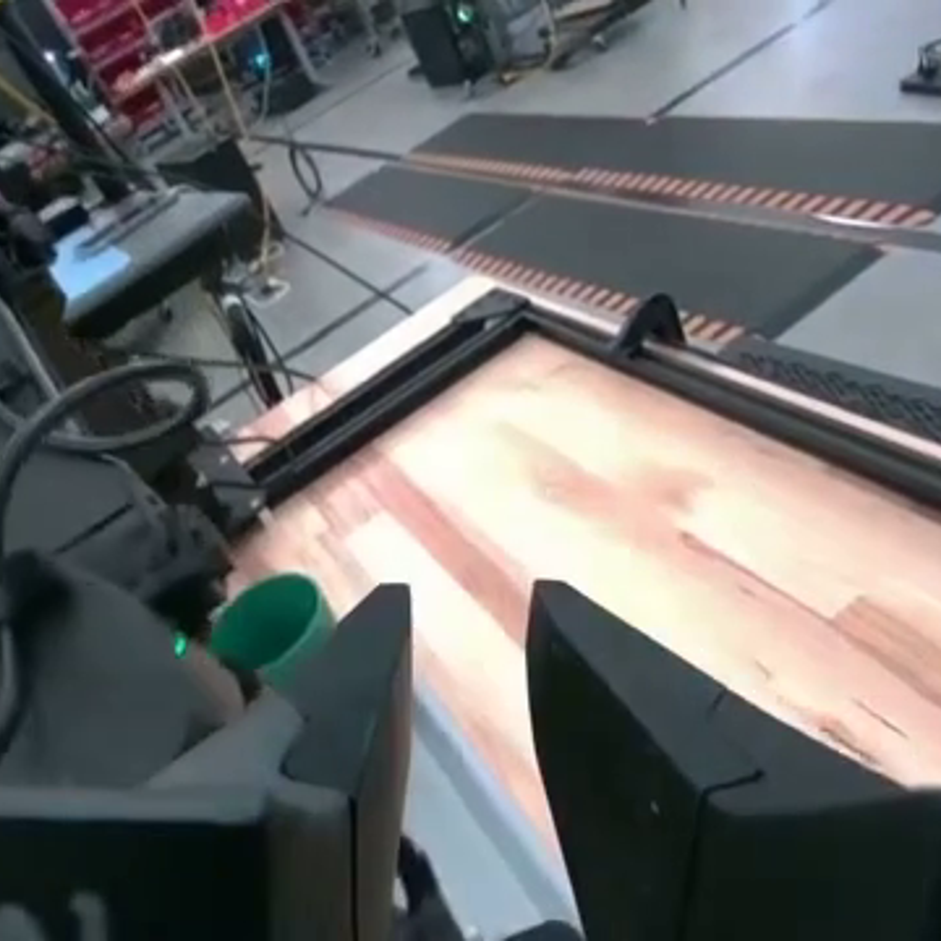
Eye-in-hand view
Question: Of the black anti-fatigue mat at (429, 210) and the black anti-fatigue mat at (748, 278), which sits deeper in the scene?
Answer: the black anti-fatigue mat at (429, 210)

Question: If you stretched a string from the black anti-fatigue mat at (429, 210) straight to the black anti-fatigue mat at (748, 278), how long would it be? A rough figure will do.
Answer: 2168 millimeters

